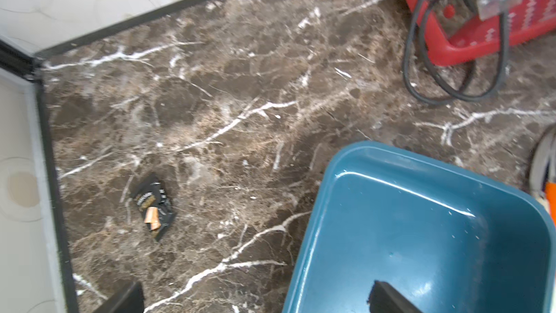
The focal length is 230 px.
What would a ruler say the small black snack packet at pixel 149,195 is, lengthwise?
Approx. 7.5 centimeters.

